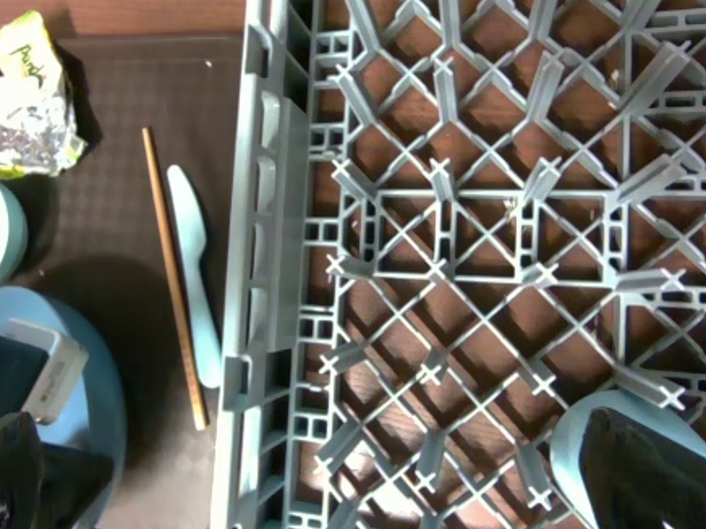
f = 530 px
<question>The spot at (42, 7) vs the spot at (473, 0): is the first one farther from the camera?</question>
<answer>Yes.</answer>
<question>Distance of the spot at (697, 288) from the lens? Roughly is fine. Reply in plain English.</question>
<answer>It's roughly 311 mm from the lens.</answer>
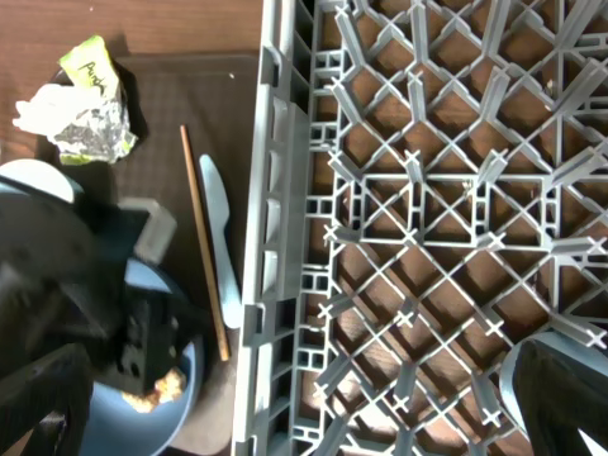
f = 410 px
<question>The spot at (276, 105) vs the spot at (237, 53): is the first one farther from the camera?</question>
<answer>No.</answer>
<question>Distance of the spot at (217, 427) from the lens? Roughly is fine. Reply in plain English.</question>
<answer>It's roughly 391 mm from the lens.</answer>
